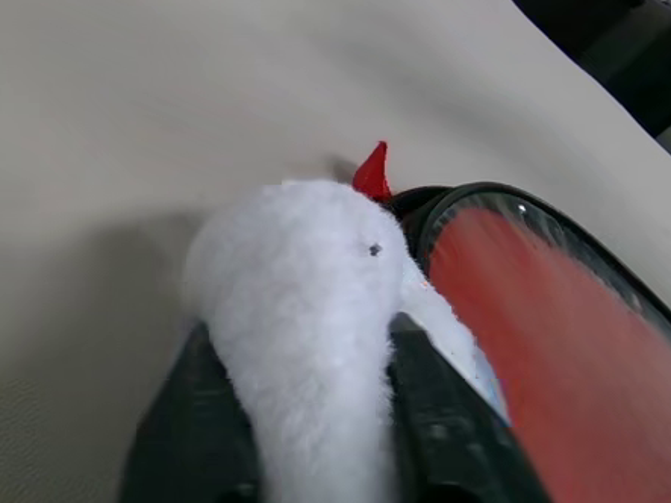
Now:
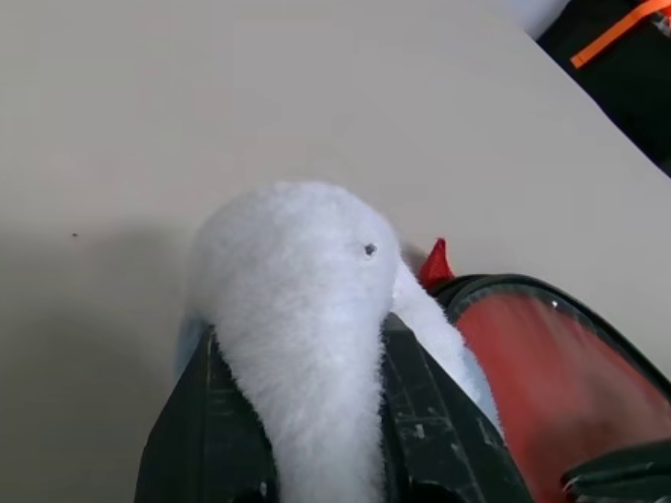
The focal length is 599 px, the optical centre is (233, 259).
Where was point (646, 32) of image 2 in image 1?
out of view
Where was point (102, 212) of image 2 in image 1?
out of view
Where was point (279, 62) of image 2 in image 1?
out of view
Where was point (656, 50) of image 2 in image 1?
out of view
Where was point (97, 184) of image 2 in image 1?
out of view
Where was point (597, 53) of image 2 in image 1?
out of view
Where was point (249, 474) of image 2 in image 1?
on the gripper
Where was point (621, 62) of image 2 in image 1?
out of view
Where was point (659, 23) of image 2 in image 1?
out of view
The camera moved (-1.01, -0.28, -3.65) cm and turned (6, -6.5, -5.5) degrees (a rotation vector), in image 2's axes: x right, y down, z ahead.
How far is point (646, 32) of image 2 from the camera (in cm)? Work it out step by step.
Same point in image 1: out of view, so can't triangulate
Depth by eye ≈ 97.6 cm
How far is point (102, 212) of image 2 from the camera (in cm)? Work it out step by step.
Same point in image 1: out of view, so can't triangulate
Depth by eye ≈ 17.0 cm
